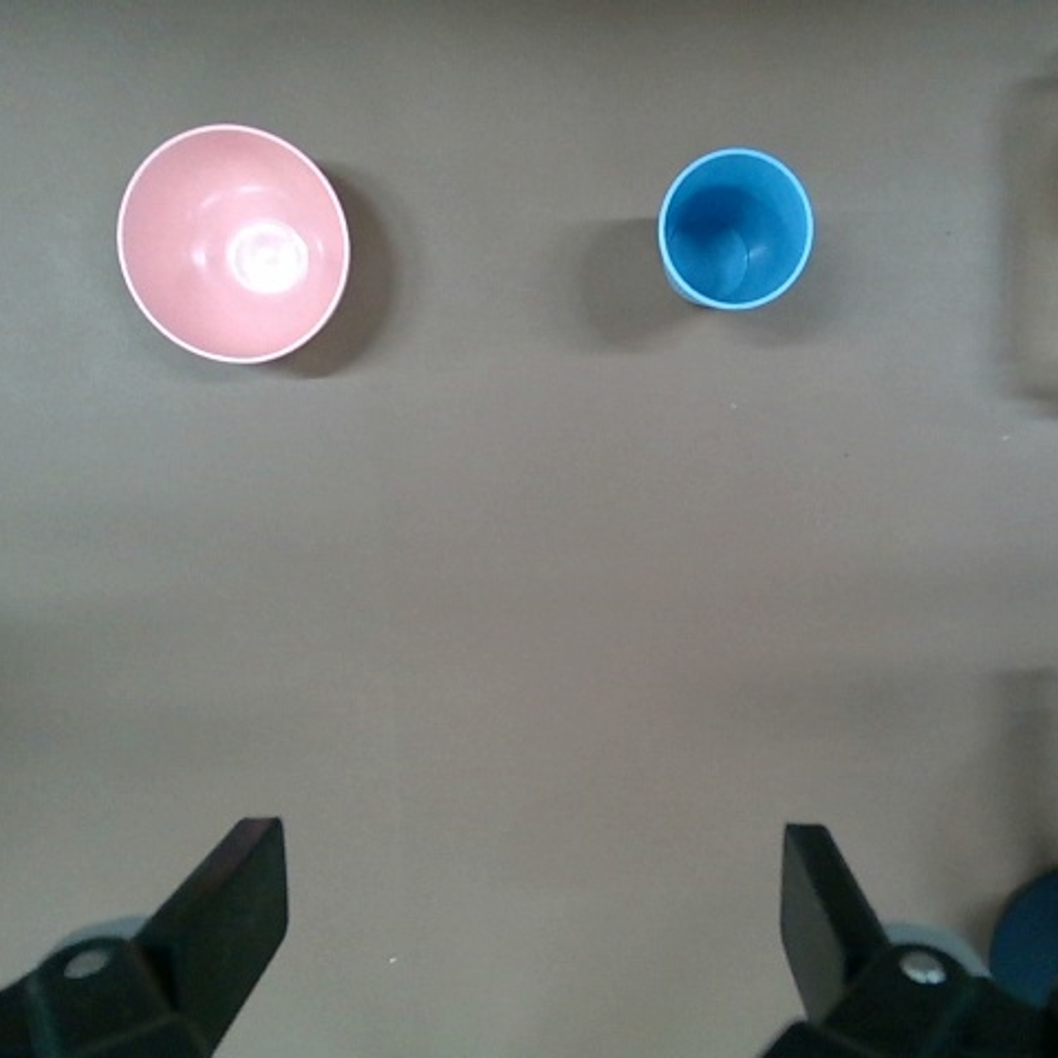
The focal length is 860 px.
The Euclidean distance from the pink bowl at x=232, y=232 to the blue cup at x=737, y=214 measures 13 inches.
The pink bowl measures 5 inches across.
